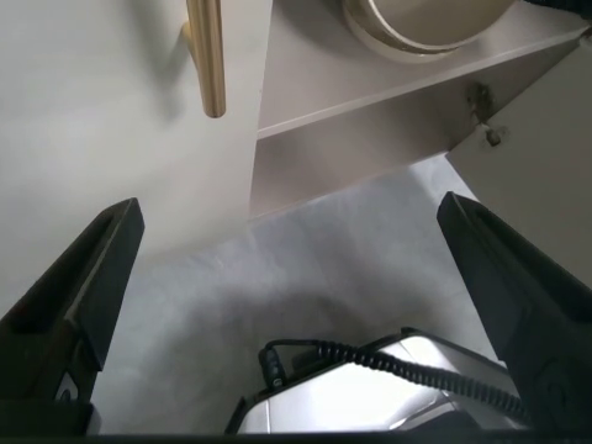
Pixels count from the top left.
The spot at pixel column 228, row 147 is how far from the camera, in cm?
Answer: 31.8
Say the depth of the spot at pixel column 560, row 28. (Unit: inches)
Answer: 16.8
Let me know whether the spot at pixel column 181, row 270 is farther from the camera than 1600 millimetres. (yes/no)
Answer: no
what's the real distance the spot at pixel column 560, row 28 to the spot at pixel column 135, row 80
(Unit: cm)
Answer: 43.3
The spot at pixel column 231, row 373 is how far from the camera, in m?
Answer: 0.666
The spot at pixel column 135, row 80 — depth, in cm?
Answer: 19.9
